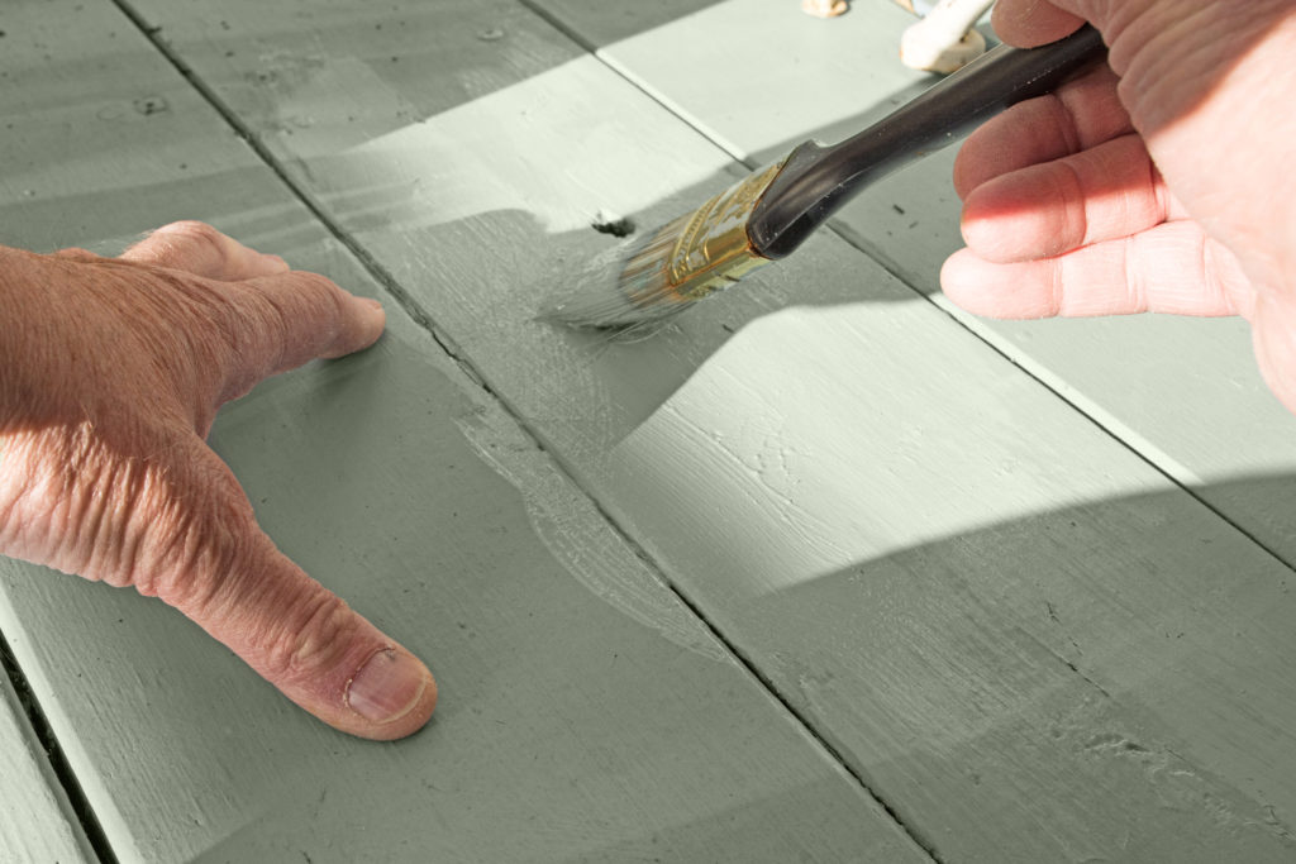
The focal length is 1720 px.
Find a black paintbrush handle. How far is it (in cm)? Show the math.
Pixel: (910, 137)
Edge pixels: (747, 229), (1094, 30)
Size in the image = √((1094 − 747)² + (229 − 30)²) = 400 px
Actual size ≈ 11.3 cm
Distance from the camera = focal length × actual size ÷ size in the image = 1720 × 11.3 ÷ 400 = 48.6 cm
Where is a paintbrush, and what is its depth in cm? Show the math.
Pixel: (809, 192)
Edge pixels: (560, 320), (1096, 33)
Size in the image = √((1096 − 560)² + (320 − 33)²) = 608 px
Actual size ≈ 17.8 cm
Distance from the camera = focal length × actual size ÷ size in the image = 1720 × 17.8 ÷ 608 = 50.4 cm
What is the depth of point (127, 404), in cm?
46.3
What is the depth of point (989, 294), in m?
0.529
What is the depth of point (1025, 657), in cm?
50.2
